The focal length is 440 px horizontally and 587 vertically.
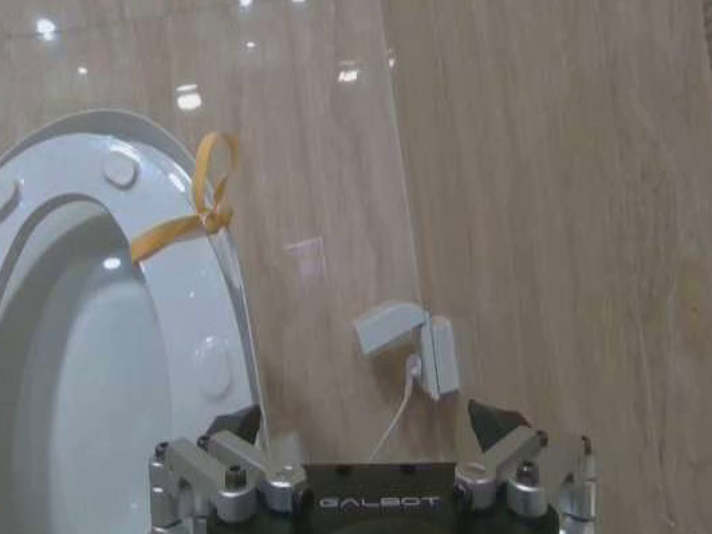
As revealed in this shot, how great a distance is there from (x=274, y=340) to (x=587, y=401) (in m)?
0.529

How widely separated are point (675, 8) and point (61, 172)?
56.9 centimetres

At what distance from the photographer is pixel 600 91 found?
0.336 m

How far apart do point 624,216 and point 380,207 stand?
20.41 inches

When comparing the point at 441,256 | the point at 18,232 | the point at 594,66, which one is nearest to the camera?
the point at 594,66

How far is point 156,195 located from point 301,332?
36.5cm

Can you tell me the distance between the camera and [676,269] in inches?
11.18

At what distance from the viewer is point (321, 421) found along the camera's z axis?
0.772 meters

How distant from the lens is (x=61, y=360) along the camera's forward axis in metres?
0.512

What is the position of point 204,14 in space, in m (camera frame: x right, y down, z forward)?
(-0.286, -0.358, 0.821)

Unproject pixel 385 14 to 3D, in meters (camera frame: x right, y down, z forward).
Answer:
(0.059, -0.375, 0.866)

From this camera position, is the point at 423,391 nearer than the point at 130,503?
No

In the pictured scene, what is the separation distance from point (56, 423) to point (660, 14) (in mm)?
647

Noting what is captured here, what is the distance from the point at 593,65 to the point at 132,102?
0.755 m

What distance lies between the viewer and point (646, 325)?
31.4cm

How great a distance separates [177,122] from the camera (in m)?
0.800

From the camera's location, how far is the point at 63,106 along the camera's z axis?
773mm

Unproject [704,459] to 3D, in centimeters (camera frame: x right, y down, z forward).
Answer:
(22.6, 9.4, 27.7)

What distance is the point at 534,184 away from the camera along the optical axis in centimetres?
43.8

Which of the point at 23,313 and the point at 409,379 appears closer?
the point at 23,313

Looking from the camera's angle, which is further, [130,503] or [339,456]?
[339,456]

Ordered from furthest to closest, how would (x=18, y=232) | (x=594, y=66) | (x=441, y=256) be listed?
(x=441, y=256) → (x=18, y=232) → (x=594, y=66)

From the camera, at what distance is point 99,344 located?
519mm
